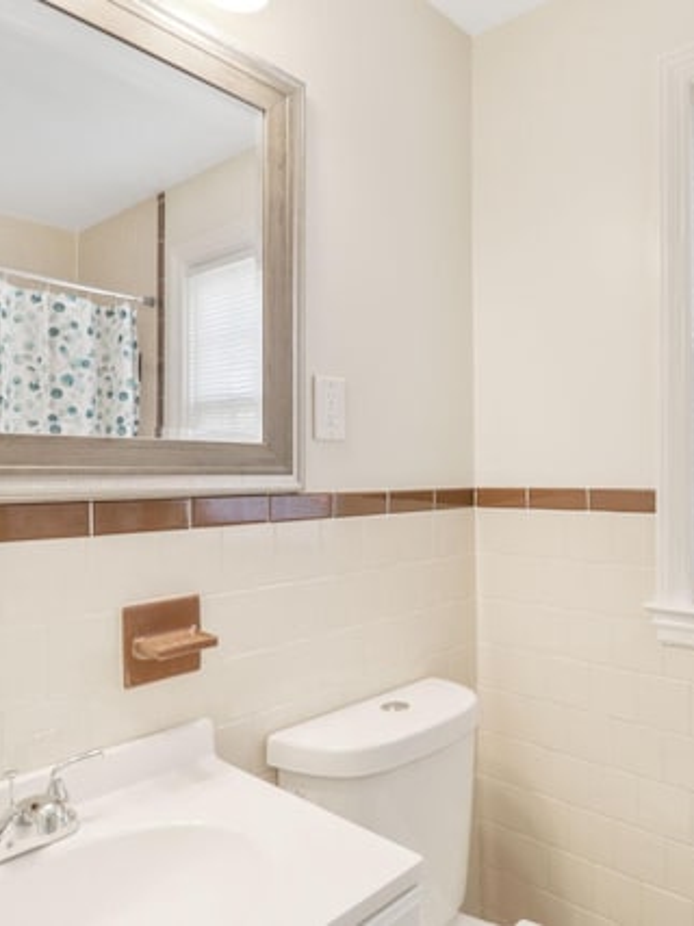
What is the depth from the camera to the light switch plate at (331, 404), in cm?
135.2
